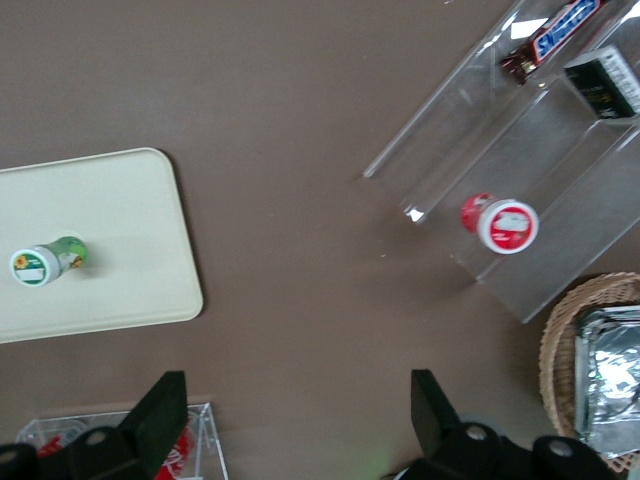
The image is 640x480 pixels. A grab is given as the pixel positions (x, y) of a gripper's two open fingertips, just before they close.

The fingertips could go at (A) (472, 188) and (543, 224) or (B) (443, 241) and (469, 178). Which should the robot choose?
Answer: A

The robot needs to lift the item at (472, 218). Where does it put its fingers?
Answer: [[481, 252], [517, 190]]

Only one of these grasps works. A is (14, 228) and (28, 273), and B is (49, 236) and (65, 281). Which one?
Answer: B

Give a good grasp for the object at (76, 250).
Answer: [[34, 237], [61, 285]]

